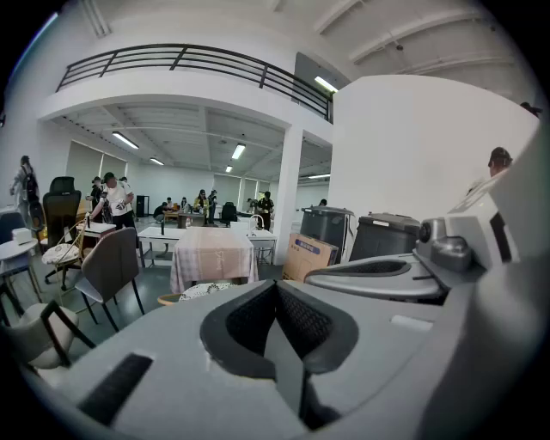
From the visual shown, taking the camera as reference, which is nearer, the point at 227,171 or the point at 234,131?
the point at 234,131

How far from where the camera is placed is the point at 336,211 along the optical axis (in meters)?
1.494

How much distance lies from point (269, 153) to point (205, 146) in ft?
6.345

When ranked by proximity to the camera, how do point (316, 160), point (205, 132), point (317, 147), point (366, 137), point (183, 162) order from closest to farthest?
point (366, 137)
point (205, 132)
point (317, 147)
point (316, 160)
point (183, 162)

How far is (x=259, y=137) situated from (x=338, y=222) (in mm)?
2759

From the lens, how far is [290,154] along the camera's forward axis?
1954 millimetres

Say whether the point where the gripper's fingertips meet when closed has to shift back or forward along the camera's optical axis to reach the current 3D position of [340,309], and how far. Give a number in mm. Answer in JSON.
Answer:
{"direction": "back", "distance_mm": 57}

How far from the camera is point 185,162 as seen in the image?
14.829 ft

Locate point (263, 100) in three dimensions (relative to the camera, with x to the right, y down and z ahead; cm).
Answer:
(-18.1, -179.1, 159.3)

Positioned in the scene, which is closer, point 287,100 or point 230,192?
point 287,100

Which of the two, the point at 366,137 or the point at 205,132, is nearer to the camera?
the point at 366,137

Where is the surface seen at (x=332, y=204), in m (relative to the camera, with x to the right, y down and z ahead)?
(1.050, -0.228, 2.272)

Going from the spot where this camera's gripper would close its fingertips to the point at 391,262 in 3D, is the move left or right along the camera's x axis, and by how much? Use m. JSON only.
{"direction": "right", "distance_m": 0.104}

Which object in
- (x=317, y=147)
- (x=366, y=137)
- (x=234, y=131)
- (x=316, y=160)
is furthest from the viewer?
(x=316, y=160)

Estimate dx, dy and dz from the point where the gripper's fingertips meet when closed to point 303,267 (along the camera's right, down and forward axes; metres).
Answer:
(0.323, 0.532, 1.319)

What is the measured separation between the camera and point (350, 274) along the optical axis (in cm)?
8.4

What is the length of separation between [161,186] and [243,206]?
3.592 metres

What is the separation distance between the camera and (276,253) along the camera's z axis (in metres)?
2.102

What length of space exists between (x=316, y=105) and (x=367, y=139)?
146.3 centimetres

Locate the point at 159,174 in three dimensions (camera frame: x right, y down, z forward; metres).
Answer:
(-4.761, -1.749, 4.147)

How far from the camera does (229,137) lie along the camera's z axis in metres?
2.566

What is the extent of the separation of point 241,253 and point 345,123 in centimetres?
284.1

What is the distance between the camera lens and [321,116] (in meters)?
2.344

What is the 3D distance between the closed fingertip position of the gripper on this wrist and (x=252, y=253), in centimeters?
100.8

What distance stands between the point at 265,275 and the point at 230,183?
14.356 feet

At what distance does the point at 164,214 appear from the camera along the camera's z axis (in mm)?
4303

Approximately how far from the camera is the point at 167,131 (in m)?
2.287
